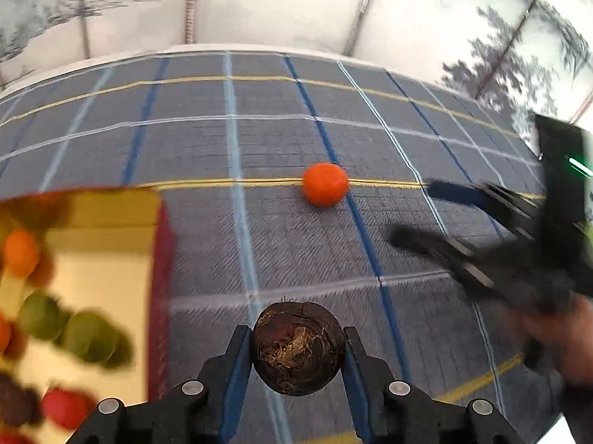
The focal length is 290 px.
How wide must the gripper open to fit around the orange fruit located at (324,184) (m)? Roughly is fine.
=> 0.04 meters.
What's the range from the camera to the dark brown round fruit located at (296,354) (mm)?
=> 100 millimeters.
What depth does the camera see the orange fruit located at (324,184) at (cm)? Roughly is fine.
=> 23 centimeters.
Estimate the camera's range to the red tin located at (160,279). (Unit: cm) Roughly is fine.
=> 16 centimeters.
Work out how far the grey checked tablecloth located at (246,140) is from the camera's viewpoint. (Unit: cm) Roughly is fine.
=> 28 centimeters.
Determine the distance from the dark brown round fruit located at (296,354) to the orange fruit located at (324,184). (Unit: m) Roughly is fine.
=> 0.17 meters.
